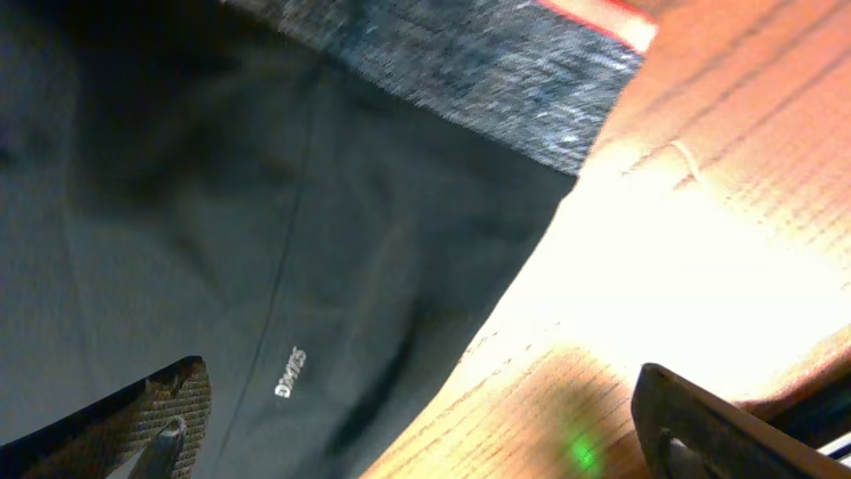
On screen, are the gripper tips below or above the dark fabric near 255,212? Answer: below
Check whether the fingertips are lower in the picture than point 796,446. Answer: no
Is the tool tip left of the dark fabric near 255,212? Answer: no
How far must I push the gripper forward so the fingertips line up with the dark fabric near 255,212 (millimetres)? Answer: 77 millimetres
